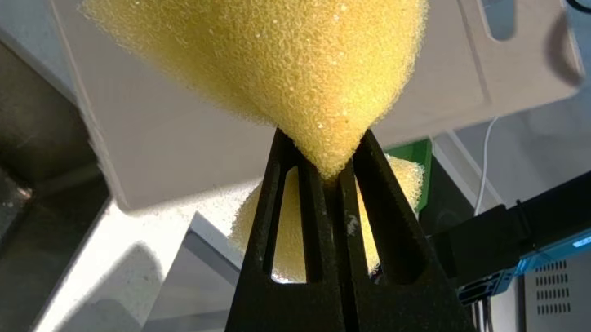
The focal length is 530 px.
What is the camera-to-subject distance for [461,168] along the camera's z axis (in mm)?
1287

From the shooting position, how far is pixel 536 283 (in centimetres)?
136.2

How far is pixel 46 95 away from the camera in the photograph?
1.860 feet

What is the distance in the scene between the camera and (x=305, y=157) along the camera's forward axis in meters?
0.110

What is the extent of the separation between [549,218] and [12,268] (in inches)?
23.31

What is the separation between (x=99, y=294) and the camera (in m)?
0.526

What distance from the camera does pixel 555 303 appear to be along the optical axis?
1.312 m

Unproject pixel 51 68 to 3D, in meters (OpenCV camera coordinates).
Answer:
(-0.256, -0.104, 0.548)

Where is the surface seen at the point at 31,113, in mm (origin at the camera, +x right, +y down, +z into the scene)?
(-299, -60, 591)

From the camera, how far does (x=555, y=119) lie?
1.145 meters

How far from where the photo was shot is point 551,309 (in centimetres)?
131.0

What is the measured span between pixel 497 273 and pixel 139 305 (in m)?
0.395

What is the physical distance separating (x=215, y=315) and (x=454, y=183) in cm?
66.4

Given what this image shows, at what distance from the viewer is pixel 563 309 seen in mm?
1290

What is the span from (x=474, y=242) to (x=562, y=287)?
0.844 m

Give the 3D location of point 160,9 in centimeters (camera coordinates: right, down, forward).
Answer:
(-2.7, -3.2, 10.5)

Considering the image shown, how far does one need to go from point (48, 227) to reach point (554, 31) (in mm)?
544
